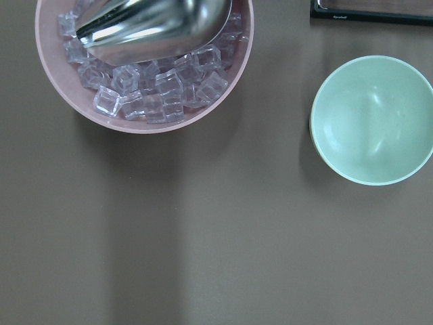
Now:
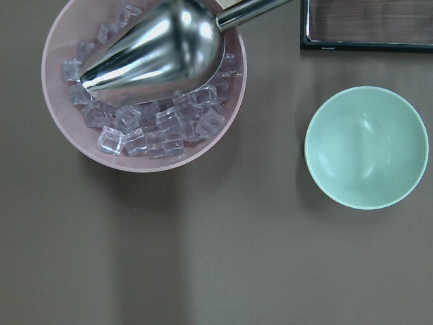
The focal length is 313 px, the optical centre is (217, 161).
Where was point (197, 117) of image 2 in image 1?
[199, 81]
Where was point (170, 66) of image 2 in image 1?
[171, 21]
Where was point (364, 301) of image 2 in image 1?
[363, 282]
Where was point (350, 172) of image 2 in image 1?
[356, 149]
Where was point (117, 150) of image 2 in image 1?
[113, 112]
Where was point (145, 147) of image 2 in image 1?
[142, 112]
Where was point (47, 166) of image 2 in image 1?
[41, 130]
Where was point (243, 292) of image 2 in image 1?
[239, 268]
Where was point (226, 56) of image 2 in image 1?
[232, 16]
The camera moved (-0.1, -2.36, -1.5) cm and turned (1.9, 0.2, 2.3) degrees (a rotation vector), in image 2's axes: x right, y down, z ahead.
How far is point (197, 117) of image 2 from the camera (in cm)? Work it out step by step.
Match in image 1: (199, 81)
Lens distortion: small
With the camera's turn undone = (199, 81) rotated by (-1.9, -0.2, -2.3) degrees = (195, 93)
Disparity in y = 93 - 117 = -24 px
Pixels from centre = 93 - 161 = -68 px
Depth = (focal length * move down - pixels from centre * move ahead) / disparity = (313 * (-2.36) - (-68) * (-1.5)) / (-24) = (-738.68 - 102) / (-24) = -840.68 / (-24) = 35.0 cm
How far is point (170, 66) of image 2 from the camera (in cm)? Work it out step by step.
Match in image 1: (171, 21)
Lens distortion: small
With the camera's turn undone = (171, 21) rotated by (-1.9, -0.2, -2.3) degrees = (165, 35)
Disparity in y = 35 - 66 = -31 px
Pixels from centre = 35 - 161 = -126 px
Depth = (focal length * move down - pixels from centre * move ahead) / disparity = (313 * (-2.36) - (-126) * (-1.5)) / (-31) = (-738.68 - 189) / (-31) = -927.68 / (-31) = 29.9 cm
